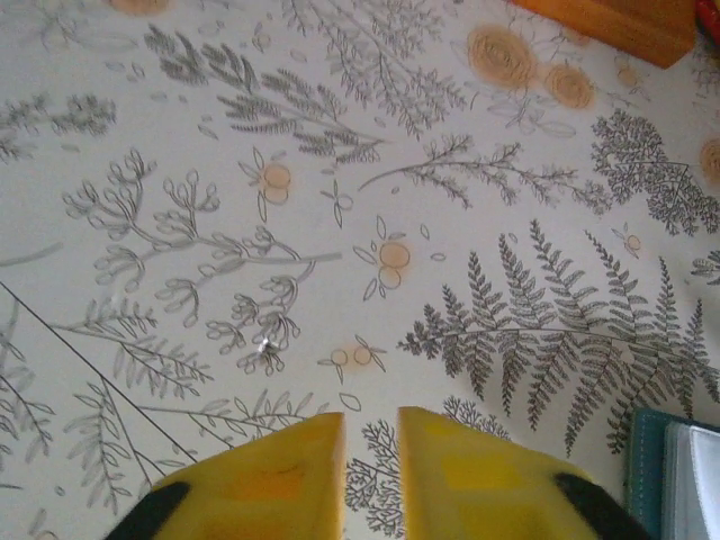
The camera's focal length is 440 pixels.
How far must you still advance to be level with the teal-edged pouch at (x=675, y=467) in meters?
0.052
Is the teal-edged pouch at (x=675, y=467) further left than the gripper is? Return a boolean.
False
